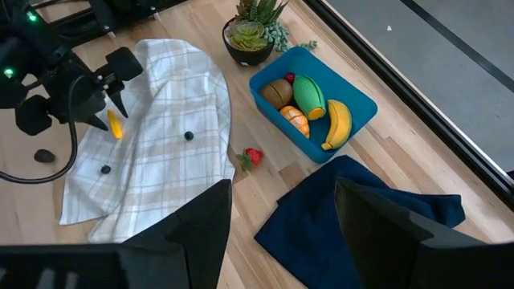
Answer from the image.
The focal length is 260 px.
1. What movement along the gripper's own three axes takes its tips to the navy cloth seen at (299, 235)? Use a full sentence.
The displacement from the fingertips to the navy cloth seen at (299, 235) in the end-effector frame is 0.044 m right, 0.209 m down and 0.223 m forward.
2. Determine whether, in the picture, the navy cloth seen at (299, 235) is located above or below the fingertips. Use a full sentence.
In the picture, the navy cloth seen at (299, 235) is below the fingertips.
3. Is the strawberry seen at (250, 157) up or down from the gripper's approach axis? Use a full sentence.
In the gripper's own frame, pointing straight at the strawberry seen at (250, 157) requires the gripper to move down.
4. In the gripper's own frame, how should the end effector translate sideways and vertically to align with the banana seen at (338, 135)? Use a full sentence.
The alignment correction needed for the banana seen at (338, 135) in the gripper frame is 0.114 m right and 0.080 m down.
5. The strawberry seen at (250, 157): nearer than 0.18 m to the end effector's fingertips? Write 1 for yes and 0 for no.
0
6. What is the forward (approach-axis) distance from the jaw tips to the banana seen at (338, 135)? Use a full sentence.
The axial distance from the jaws to the banana seen at (338, 135) is 0.313 m.
